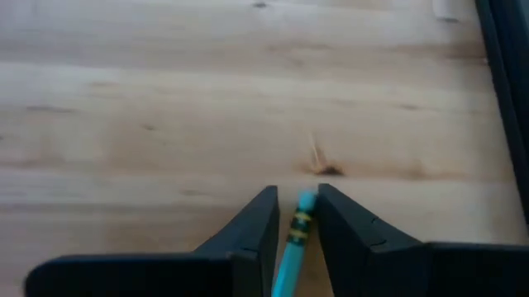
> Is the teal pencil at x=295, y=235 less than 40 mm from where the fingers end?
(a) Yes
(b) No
(a) Yes
